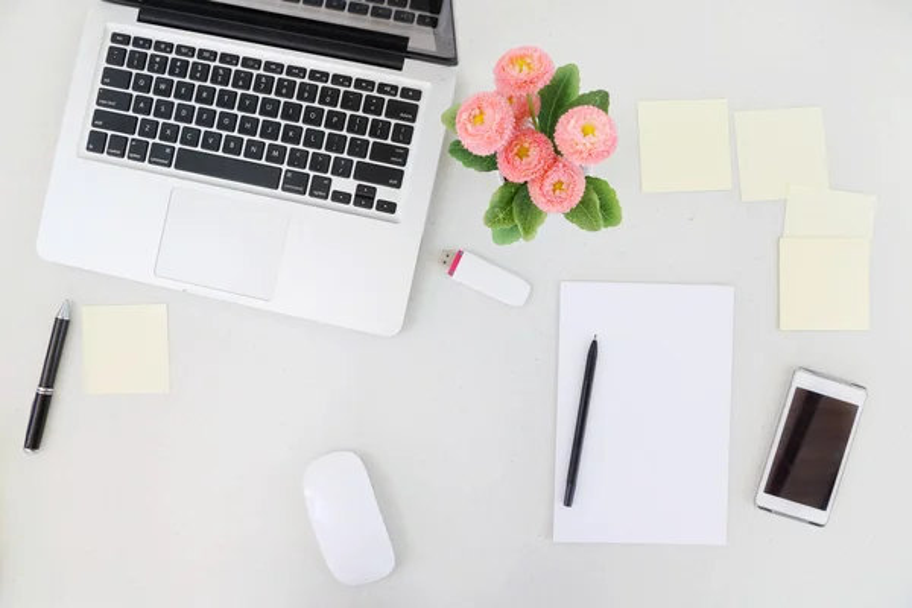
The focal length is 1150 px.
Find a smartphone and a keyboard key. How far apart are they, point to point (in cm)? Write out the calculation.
Smartphone: at (810, 447), depth ≈ 98.6 cm
Keyboard key: at (228, 169), depth ≈ 98.2 cm
Offset in the image plane ≈ 55.0 cm
Depth offset = 98.6 − 98.2 = 0.4 cm
Distance = √(offset in the image plane² + depth offset²) = √(55.0² + 0.4²) = 55.0 cm
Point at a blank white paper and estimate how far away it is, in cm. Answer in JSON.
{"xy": [648, 414], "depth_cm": 99.6}
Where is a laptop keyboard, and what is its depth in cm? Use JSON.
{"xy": [253, 122], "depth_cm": 97.9}
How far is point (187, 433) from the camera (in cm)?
101.3
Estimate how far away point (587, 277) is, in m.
0.998
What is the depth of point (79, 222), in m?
0.991
